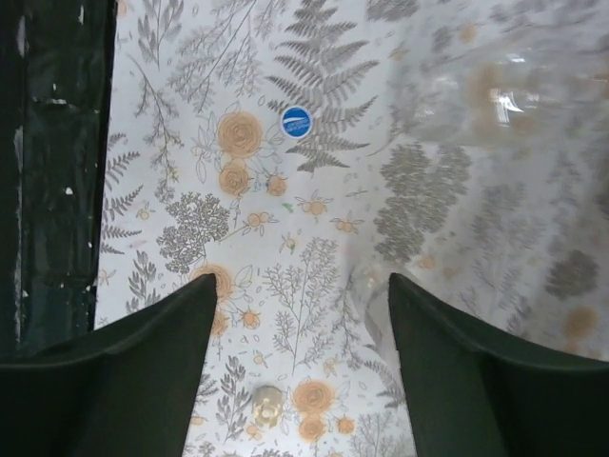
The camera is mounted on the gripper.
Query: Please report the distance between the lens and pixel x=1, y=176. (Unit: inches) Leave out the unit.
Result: 12.9
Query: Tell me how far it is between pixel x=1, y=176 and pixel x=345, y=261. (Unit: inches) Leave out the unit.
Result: 12.7
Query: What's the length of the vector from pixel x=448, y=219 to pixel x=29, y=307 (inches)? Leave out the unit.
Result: 16.7
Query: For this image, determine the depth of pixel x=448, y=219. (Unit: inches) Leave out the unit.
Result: 14.8
